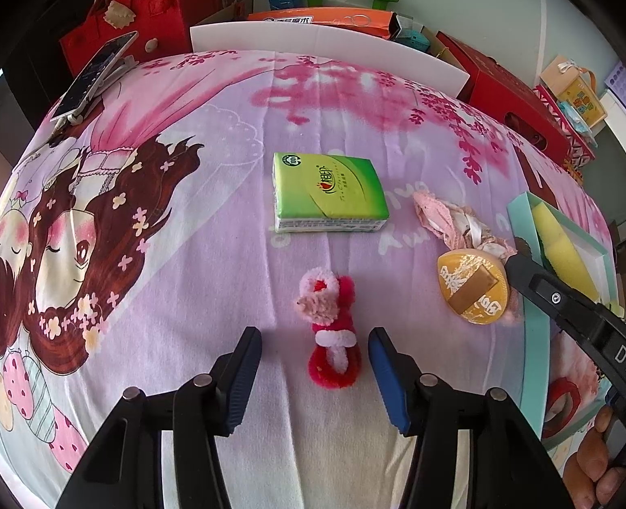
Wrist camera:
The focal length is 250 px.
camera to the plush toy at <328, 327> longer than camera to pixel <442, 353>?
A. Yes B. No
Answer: B. No
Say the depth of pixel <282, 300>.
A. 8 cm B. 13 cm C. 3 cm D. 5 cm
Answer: B. 13 cm
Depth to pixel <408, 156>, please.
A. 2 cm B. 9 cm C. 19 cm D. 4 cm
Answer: C. 19 cm
